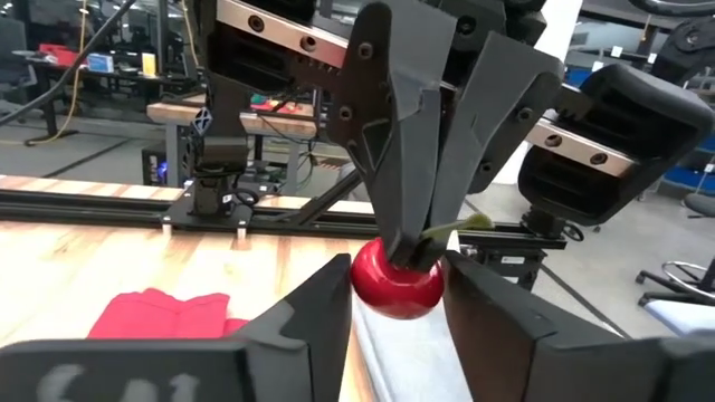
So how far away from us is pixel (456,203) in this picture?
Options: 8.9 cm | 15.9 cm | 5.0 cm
8.9 cm
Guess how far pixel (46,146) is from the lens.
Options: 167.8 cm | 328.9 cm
328.9 cm
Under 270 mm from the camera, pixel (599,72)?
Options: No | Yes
Yes
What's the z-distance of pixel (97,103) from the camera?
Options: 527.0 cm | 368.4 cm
368.4 cm
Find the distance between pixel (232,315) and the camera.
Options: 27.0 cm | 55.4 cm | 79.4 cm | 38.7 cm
38.7 cm
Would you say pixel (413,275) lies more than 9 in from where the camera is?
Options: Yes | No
No
